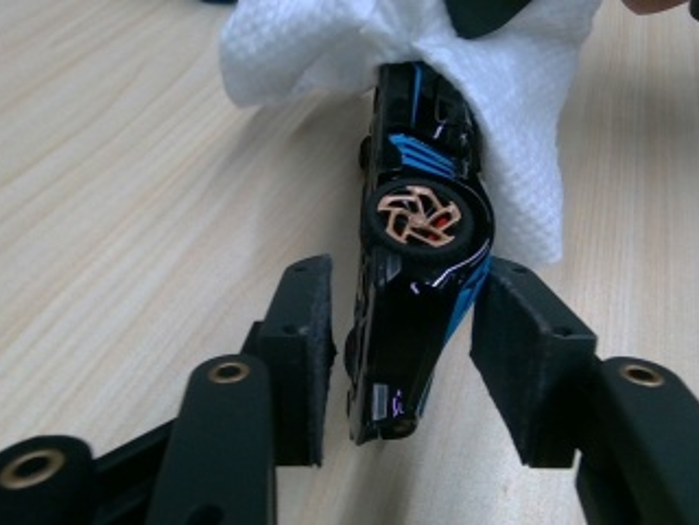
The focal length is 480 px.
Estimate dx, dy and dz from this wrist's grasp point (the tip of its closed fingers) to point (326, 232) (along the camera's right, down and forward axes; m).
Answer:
(-0.021, -0.019, 0.063)

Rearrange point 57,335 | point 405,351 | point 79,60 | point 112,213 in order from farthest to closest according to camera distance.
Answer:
point 79,60, point 112,213, point 57,335, point 405,351

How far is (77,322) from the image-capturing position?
5.85 inches

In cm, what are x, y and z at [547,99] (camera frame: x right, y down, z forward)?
(5.8, -4.8, 13.7)

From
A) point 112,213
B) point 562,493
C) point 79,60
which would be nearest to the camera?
point 562,493

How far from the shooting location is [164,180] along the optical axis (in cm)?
18.7

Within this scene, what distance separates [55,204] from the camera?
17.7cm

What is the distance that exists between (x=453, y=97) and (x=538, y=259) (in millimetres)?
58

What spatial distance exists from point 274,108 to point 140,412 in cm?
14.4

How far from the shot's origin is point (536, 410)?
0.240 feet

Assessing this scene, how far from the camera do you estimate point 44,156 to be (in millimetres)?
192

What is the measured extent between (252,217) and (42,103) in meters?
0.117

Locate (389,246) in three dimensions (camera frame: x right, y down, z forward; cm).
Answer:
(0.7, -0.3, 7.6)

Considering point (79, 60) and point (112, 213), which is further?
point (79, 60)

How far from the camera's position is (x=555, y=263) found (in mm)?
174

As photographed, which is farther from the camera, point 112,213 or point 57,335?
point 112,213

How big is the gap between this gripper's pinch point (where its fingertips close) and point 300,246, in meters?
0.068

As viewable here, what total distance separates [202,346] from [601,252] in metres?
0.148

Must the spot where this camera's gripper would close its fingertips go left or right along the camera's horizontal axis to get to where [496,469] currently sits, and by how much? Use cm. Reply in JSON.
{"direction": "right", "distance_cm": 2.8}

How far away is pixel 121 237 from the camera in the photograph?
0.170 m

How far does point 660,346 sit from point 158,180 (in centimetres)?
19.2

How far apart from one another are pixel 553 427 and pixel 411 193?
0.045 metres

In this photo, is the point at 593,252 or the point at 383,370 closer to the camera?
the point at 383,370

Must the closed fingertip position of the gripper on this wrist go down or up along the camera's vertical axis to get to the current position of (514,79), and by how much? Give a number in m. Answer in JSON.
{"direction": "up", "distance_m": 0.058}

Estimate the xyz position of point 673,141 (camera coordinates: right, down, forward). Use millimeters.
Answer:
(157, -59, 224)

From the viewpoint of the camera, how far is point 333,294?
16.1 cm

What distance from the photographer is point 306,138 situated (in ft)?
0.682
